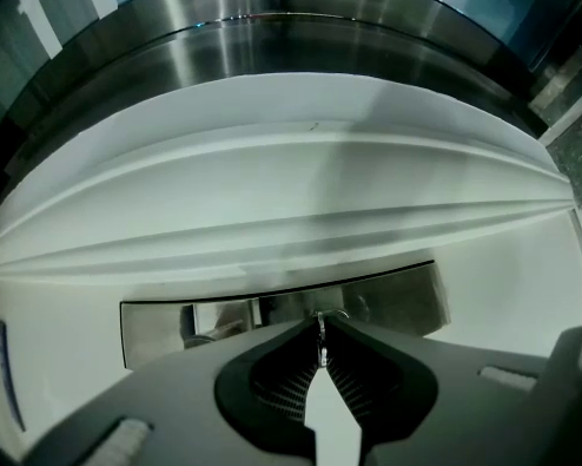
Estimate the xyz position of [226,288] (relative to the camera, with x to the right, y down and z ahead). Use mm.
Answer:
(-57, 48, 151)

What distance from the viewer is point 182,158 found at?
0.142 metres

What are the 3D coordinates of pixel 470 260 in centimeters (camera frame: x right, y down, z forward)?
(20.4, 3.2, 14.1)

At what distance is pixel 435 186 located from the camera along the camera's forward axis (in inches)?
5.15

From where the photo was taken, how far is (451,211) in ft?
0.421

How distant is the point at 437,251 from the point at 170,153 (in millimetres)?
280

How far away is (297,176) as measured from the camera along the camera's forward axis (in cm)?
13.7

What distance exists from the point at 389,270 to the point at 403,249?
0.024 meters

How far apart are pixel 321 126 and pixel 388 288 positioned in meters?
0.156

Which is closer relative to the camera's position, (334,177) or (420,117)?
(334,177)

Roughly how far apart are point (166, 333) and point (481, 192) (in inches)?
14.06

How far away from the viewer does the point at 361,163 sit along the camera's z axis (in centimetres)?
13.5

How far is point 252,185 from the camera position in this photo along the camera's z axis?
13.7 centimetres

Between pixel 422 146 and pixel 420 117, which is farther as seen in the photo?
pixel 420 117

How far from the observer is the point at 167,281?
0.501ft

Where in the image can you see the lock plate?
(163,332)

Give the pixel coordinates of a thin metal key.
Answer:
(322, 329)

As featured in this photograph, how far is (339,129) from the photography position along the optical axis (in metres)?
0.138
